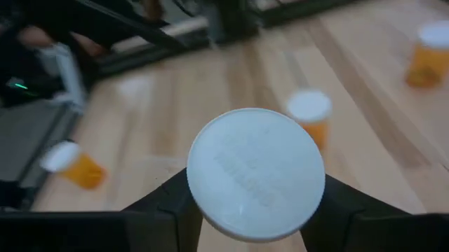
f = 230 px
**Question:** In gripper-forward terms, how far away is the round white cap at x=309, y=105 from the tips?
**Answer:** 13.8 centimetres

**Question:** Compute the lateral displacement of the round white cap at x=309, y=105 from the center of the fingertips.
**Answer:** Right 7.7 centimetres

